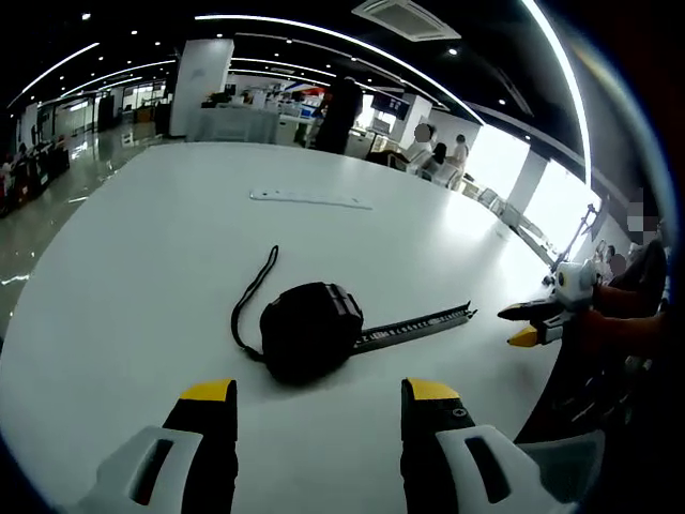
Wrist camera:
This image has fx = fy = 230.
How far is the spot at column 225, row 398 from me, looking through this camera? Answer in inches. approximately 3.1 inches
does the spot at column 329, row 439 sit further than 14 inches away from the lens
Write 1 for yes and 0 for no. 0
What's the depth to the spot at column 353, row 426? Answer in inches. approximately 6.8 inches
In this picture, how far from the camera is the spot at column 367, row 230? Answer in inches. approximately 17.0 inches
